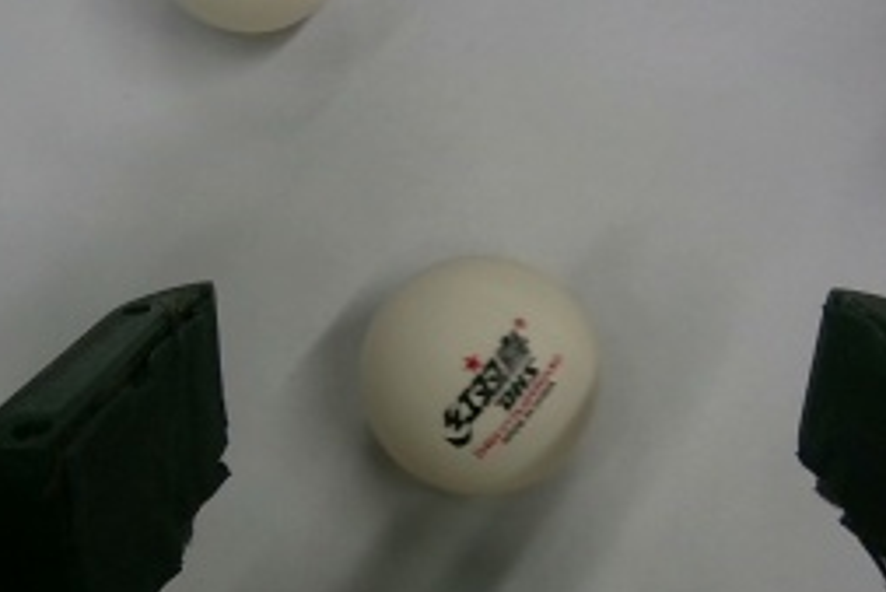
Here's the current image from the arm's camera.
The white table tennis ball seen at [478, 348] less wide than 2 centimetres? No
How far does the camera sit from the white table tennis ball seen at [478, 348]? Its depth is about 11.2 centimetres.
